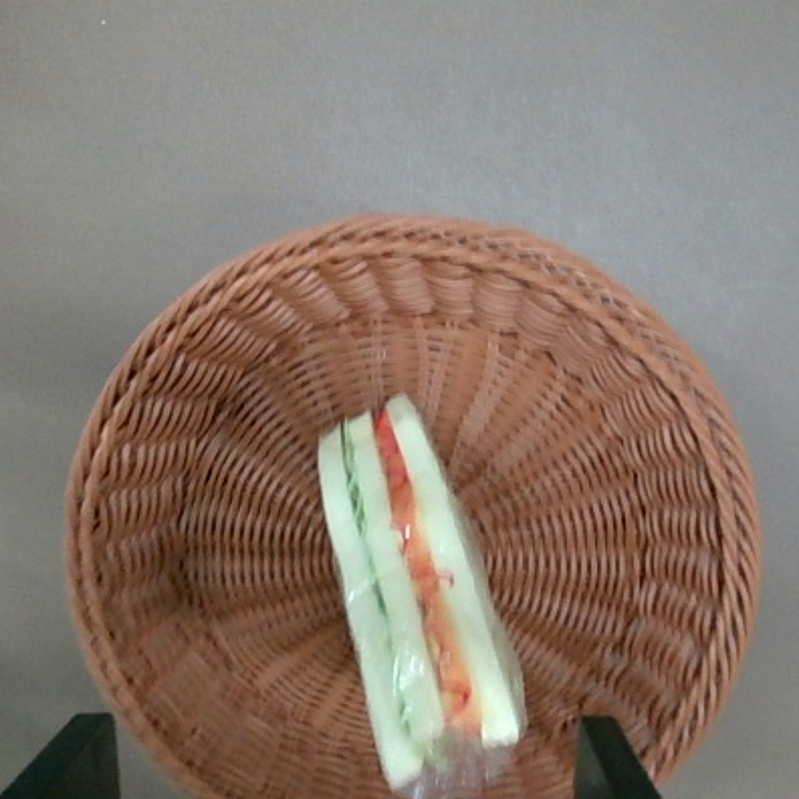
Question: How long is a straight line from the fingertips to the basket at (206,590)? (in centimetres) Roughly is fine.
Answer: 23 centimetres away.

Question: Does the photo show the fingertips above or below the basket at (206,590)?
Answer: In the photo, the fingertips are below the basket at (206,590).

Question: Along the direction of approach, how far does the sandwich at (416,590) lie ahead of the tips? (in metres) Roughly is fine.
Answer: It's 0.13 metres.

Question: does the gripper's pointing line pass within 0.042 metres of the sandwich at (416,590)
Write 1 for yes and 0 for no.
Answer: 1

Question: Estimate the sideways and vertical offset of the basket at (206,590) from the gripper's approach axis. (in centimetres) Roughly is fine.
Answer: Move 9 centimetres to the left and 4 centimetres down.

